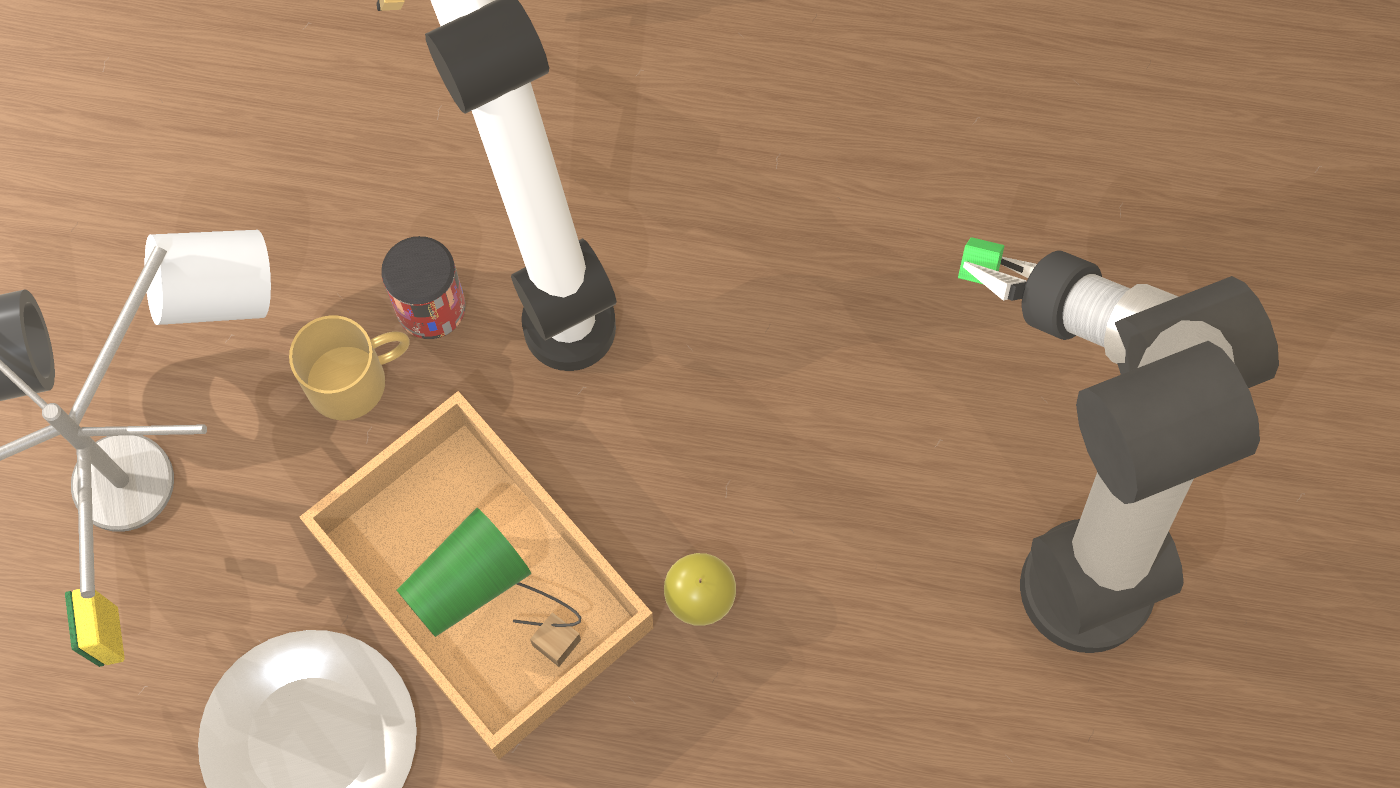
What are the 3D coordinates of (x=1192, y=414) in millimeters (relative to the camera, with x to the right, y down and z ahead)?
(386, 16, 1484)

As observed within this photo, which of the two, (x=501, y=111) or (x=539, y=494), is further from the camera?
(x=539, y=494)

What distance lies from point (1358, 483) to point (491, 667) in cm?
91.1

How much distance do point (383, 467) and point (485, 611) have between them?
0.582 ft

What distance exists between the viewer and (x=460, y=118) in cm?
208.5

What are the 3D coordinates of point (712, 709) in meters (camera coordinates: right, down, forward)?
(0.012, 0.313, 1.882)

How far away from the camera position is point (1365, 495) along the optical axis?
195.9 centimetres

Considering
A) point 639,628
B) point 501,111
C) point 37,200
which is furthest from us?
point 37,200

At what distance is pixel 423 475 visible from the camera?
195.2 centimetres

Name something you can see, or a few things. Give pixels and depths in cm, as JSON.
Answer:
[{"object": "cup", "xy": [463, 574], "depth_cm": 182.2}]

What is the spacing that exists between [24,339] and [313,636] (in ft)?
1.31

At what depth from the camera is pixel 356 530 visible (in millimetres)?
1933

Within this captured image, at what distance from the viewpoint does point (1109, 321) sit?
171.3 cm

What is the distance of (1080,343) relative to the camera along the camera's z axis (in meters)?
2.01

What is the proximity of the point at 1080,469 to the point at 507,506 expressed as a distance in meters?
0.59

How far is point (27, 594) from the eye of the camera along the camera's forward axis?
6.270ft

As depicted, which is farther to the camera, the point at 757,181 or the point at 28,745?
the point at 757,181

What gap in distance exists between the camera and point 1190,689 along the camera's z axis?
6.211ft
